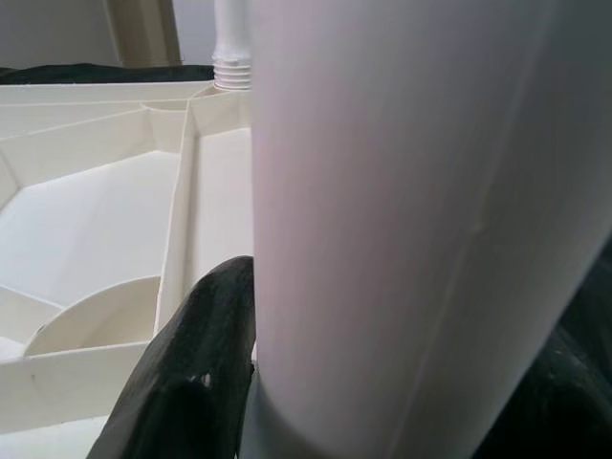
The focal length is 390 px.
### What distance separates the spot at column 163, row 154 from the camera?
31.5 cm

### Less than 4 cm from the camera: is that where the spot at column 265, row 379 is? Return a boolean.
false

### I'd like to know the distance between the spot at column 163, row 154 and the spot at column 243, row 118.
7.1 cm

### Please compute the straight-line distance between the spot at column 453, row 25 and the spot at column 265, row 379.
5.7 cm

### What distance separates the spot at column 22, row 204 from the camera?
25.3 cm

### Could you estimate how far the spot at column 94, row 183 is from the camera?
27.6 cm

